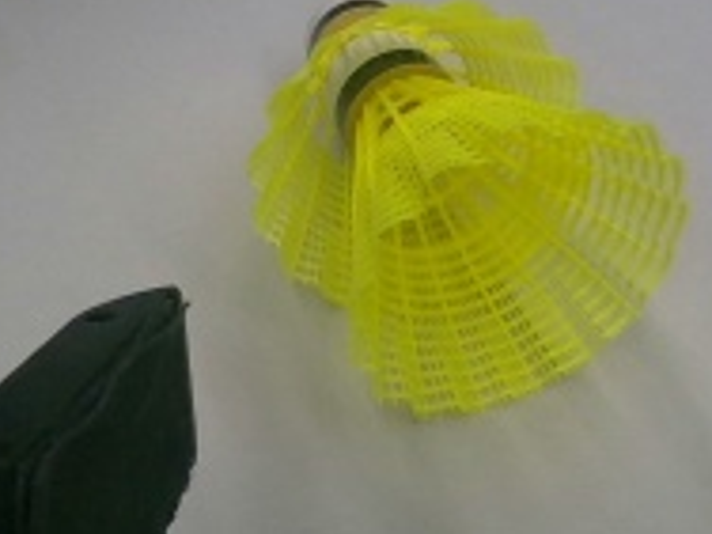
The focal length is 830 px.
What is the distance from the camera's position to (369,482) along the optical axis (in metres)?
0.15

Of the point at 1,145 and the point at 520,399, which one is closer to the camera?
the point at 520,399

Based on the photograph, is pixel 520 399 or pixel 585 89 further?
pixel 585 89

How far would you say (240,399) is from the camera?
157mm

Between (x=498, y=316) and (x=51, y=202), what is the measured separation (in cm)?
9.8

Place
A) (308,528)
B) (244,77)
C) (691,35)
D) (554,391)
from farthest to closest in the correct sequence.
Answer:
(691,35), (244,77), (554,391), (308,528)

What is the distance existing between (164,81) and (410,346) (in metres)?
0.10

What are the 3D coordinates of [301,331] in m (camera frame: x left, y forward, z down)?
(0.010, 0.167, 0.013)

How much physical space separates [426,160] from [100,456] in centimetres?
8.1

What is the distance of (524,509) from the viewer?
5.76 inches

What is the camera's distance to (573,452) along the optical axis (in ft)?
0.51

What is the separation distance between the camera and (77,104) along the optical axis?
0.20 metres

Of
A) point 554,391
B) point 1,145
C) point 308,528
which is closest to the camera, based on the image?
point 308,528

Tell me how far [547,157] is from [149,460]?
10.8 centimetres

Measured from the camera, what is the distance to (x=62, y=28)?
222 millimetres

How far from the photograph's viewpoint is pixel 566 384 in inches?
6.44

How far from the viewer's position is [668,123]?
0.720ft

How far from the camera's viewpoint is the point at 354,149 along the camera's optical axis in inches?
6.58

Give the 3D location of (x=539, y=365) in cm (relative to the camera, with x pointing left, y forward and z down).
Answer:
(-3.8, 16.4, 2.0)

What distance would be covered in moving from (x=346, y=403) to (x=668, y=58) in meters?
0.15

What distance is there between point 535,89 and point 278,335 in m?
0.07

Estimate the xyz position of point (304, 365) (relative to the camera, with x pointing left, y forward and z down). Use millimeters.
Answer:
(9, 162, 19)

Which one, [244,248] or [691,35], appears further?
[691,35]
